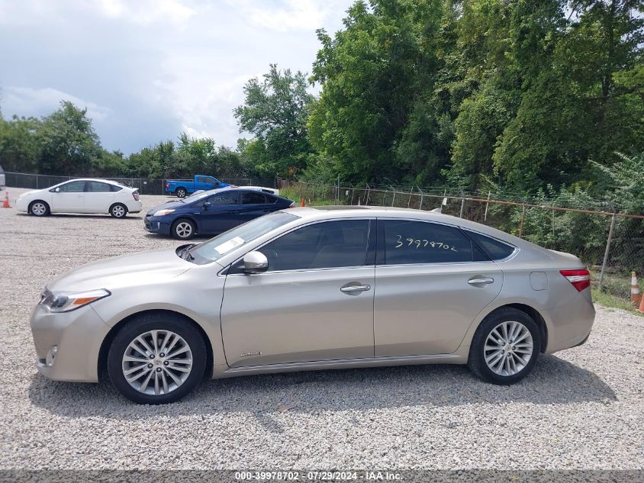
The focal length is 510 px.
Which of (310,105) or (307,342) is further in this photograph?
(310,105)

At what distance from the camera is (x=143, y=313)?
4.05m

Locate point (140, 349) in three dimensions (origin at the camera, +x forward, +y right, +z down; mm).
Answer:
(4025, -1444, 860)

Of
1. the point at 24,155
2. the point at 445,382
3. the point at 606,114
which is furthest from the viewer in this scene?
the point at 24,155

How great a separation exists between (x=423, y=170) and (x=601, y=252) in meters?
14.9

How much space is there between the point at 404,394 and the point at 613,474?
1.64m

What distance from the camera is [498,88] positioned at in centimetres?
2109

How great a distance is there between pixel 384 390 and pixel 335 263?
1.22 metres

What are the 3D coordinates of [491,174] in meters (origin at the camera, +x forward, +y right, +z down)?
(22.56, 7.52, -2.99)

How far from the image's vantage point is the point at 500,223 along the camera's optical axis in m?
17.0

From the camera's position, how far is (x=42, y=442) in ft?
11.3

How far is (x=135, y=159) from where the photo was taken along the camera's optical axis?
5330 centimetres

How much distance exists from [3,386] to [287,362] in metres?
2.41

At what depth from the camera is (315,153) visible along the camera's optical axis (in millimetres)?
54845

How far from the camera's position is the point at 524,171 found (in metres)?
19.4

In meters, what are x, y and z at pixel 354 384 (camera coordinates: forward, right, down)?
(4.66, 0.30, 1.31)

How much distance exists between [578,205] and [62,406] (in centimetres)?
1385

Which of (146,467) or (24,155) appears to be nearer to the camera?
(146,467)

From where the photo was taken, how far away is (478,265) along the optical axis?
15.7 ft

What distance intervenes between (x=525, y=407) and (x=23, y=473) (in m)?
3.76

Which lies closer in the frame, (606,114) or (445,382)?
(445,382)

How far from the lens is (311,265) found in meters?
4.46

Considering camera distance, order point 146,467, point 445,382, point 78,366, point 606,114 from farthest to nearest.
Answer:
point 606,114 → point 445,382 → point 78,366 → point 146,467
